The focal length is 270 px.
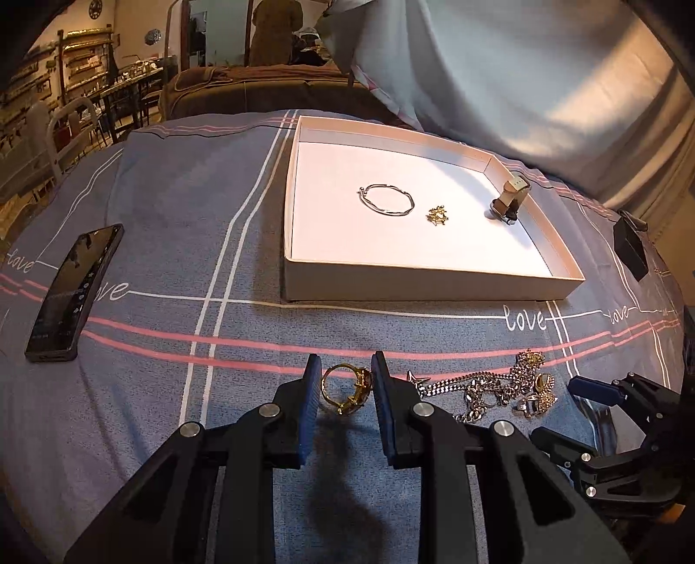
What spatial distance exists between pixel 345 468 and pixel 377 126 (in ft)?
1.174

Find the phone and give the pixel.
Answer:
(72, 295)

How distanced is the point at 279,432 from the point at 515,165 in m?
0.542

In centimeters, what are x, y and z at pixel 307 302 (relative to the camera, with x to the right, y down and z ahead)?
(-2.6, 0.7, 17.5)

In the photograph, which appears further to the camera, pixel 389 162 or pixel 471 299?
pixel 389 162

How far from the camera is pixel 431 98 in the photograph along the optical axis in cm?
42.7

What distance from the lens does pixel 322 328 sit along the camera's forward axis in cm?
16.6

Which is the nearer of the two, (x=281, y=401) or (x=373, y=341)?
(x=281, y=401)

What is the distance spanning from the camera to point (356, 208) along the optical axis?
237mm

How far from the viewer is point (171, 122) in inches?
12.95

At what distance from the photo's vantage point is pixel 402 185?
27.6 centimetres

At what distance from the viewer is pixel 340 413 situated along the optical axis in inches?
4.98

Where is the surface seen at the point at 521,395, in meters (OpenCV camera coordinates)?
(0.129, 0.076, 0.155)

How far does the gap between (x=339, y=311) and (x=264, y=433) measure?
109mm

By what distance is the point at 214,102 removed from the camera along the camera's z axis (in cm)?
74.8

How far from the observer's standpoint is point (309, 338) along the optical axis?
0.162 metres

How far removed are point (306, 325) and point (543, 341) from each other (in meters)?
0.209

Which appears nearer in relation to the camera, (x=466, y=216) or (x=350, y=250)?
(x=350, y=250)
